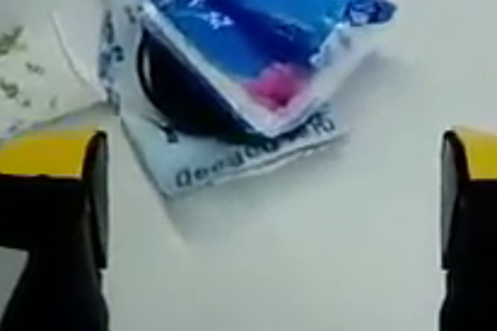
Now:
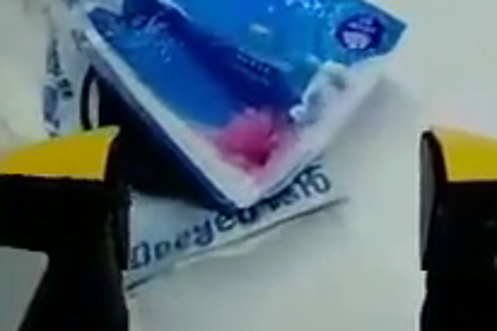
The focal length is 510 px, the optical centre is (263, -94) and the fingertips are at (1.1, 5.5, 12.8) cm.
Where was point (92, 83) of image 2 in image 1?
[146, 46]
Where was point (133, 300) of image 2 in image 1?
[173, 215]
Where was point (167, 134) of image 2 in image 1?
[210, 83]
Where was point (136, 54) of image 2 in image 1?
[186, 22]
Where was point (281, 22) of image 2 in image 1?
[301, 3]
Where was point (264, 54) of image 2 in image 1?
[290, 17]
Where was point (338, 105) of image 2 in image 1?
[344, 60]
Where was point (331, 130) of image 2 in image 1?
[337, 80]
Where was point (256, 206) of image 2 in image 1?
[278, 138]
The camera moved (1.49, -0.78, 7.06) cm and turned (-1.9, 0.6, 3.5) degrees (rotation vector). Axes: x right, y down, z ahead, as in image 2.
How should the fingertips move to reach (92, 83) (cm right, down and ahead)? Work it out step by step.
In image 1: (146, 46)
Lens distortion: too large to triangulate
Depth by eye: about 24.4 cm
Right of the camera: about -8.9 cm
Down from the camera: about 9.3 cm
Offset = (right, down, depth) - fingertips = (-8.9, 9.3, 24.4) - (1.1, 5.5, 12.8) = (-10.0, 3.8, 11.6) cm
Between the fingers? no
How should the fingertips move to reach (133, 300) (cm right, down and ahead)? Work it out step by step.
In image 1: (173, 215)
Lens distortion: too large to triangulate
Depth by eye: about 16.5 cm
Right of the camera: about -5.6 cm
Down from the camera: about 17.0 cm
Offset = (right, down, depth) - fingertips = (-5.6, 17.0, 16.5) - (1.1, 5.5, 12.8) = (-6.7, 11.5, 3.7) cm
Between the fingers? no
